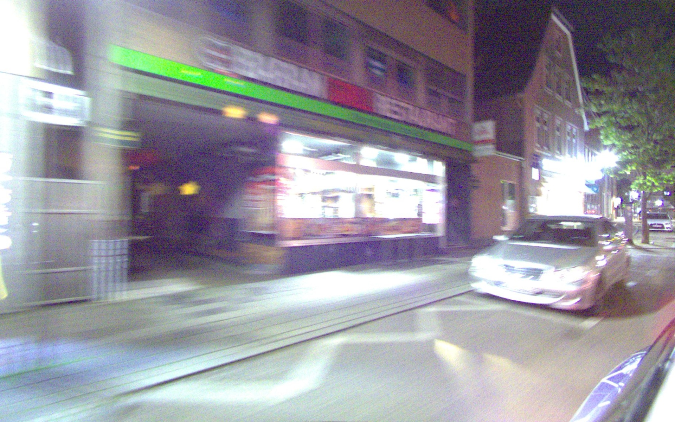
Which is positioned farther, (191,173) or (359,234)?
(191,173)

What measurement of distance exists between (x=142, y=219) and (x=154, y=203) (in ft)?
16.4

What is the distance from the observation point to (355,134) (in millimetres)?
8767

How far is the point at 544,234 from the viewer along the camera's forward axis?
7208mm

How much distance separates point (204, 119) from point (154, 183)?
36.2ft

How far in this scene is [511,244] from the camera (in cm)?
610

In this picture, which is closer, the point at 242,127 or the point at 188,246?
the point at 242,127

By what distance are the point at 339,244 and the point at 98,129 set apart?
6.31 m

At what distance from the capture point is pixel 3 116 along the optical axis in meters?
4.82

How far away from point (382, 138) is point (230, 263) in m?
5.10

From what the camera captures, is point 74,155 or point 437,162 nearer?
point 437,162

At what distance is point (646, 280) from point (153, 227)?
17883 millimetres

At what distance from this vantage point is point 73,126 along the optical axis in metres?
6.18

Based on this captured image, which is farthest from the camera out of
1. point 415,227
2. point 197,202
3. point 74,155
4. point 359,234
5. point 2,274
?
point 74,155

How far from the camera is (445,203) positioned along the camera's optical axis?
45.6 ft

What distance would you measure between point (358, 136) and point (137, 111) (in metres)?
4.91

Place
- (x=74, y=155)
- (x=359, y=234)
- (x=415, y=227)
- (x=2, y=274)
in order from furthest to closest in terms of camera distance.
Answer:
(x=74, y=155), (x=415, y=227), (x=359, y=234), (x=2, y=274)

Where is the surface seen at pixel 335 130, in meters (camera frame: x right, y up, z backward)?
(0.05, 1.75, -8.30)

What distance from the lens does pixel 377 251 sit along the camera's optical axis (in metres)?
9.89

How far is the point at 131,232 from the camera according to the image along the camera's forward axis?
2020 cm

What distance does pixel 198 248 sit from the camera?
1084 cm

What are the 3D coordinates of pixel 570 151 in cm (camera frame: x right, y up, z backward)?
(1415, 321, -2083)

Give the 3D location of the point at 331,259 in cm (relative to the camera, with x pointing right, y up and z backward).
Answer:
(-3, -127, -877)
